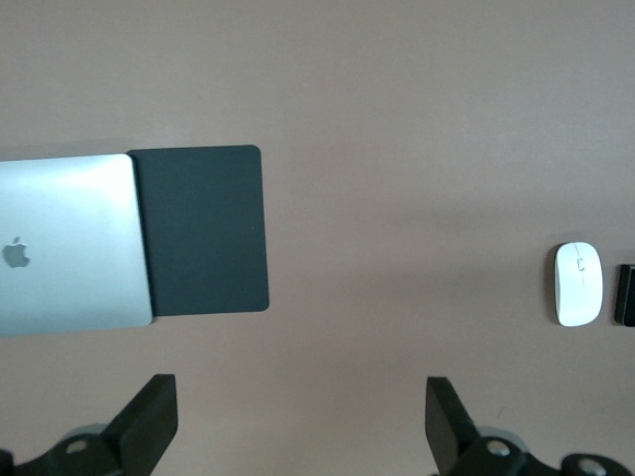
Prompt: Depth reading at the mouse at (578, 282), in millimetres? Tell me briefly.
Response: Measured from the camera, the mouse at (578, 282) is 527 millimeters away.

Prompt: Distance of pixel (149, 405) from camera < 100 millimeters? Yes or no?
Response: no

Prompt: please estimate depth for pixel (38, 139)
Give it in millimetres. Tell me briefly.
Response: The z-distance from the camera to pixel (38, 139) is 505 millimeters.

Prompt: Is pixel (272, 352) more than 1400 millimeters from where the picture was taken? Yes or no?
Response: no

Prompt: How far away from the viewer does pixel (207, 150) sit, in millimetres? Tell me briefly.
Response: Pixel (207, 150) sits 512 millimeters from the camera.

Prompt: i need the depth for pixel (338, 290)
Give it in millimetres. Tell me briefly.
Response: In camera coordinates, pixel (338, 290) has a depth of 543 millimeters.

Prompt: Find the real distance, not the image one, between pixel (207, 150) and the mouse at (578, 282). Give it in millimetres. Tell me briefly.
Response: Straight-line distance, pixel (207, 150) to the mouse at (578, 282): 491 millimeters.

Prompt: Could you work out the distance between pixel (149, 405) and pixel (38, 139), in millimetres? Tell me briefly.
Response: The vector from pixel (149, 405) to pixel (38, 139) has a length of 493 millimeters.

